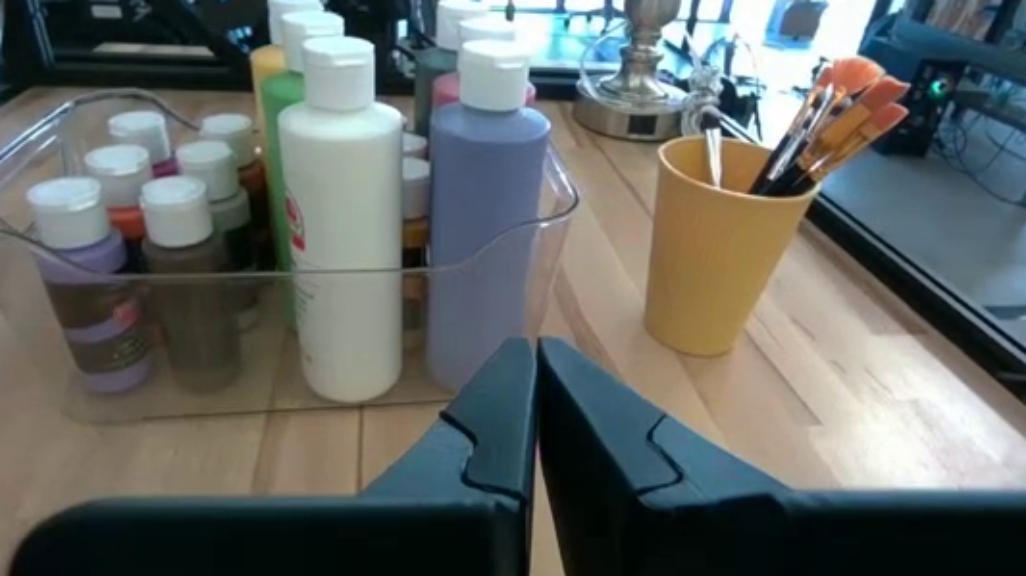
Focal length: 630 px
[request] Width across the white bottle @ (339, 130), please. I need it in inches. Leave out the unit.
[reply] 1.7
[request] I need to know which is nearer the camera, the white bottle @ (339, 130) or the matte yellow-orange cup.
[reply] white bottle
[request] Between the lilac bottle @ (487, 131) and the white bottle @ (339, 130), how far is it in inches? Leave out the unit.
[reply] 2.2
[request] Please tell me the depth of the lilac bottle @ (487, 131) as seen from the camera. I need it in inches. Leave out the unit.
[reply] 9.6
